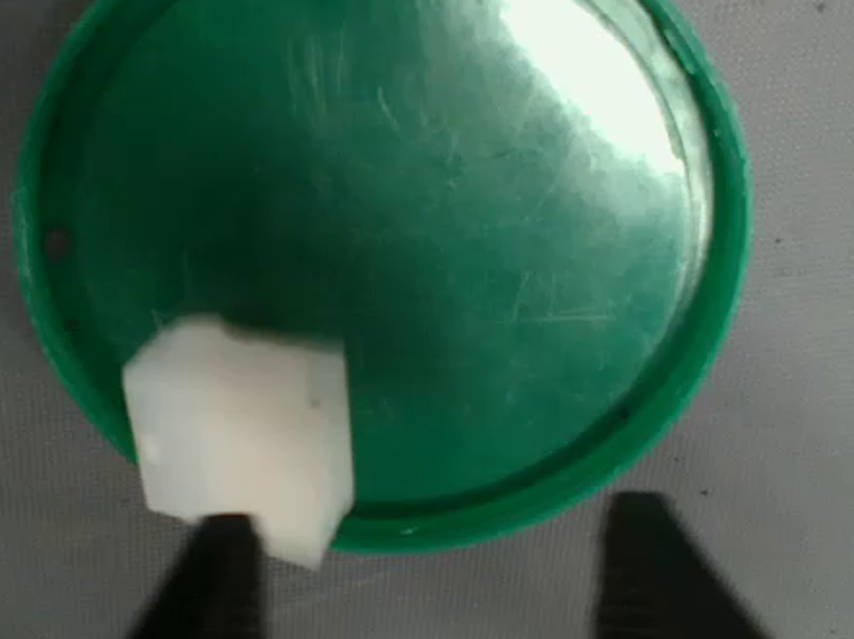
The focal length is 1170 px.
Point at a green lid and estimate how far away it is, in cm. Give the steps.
Position in the image: (392, 192)
Endpoints: (56, 59), (717, 349)
Size in the image = √((717 - 56)² + (349 - 59)²) = 722 px
Physical size ≈ 8.8 cm
Distance = focal length · physical size / size in the image = 1170 · 8.8 / 722 = 14.3 cm
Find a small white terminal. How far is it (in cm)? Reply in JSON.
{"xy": [239, 434], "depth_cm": 13.6}
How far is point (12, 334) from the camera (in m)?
0.154
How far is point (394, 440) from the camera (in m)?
0.157
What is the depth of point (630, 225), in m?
0.146
